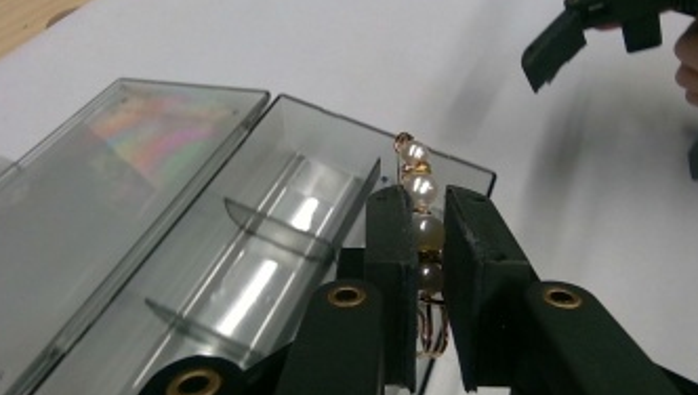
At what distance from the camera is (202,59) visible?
330mm

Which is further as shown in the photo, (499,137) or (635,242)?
(499,137)

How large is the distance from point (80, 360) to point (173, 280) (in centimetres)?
5.1

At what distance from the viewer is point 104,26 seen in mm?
346

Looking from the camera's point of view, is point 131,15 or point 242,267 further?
point 131,15

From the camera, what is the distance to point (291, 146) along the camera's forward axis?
0.279m

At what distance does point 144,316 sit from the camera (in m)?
0.205

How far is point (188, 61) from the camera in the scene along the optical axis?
32.9 cm

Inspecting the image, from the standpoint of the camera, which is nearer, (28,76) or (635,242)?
(635,242)

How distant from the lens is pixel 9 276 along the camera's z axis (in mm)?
233

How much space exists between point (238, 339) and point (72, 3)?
0.343 meters

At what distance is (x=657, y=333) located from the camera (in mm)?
226

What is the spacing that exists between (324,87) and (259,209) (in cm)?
10.8

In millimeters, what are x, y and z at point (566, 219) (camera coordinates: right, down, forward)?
(131, 13, 265)

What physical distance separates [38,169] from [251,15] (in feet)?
0.608

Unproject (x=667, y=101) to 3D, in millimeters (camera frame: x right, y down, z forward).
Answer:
(245, -74, 330)

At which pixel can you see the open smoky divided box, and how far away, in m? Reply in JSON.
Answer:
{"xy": [255, 227], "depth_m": 0.249}

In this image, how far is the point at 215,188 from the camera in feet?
0.731

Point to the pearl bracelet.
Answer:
[421,219]
